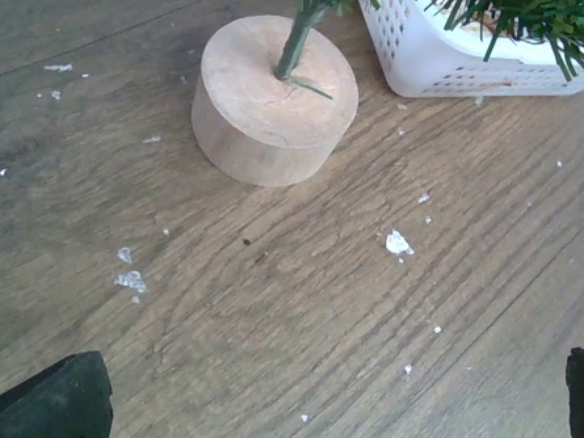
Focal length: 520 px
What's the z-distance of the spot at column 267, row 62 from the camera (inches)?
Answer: 11.6 inches
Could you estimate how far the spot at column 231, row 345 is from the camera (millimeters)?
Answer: 280 millimeters
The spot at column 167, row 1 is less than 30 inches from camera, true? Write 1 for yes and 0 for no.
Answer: 1
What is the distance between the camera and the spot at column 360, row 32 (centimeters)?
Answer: 39.6 centimeters
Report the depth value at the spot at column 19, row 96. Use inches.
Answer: 11.9 inches
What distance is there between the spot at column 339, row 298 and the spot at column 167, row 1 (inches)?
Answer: 9.2 inches
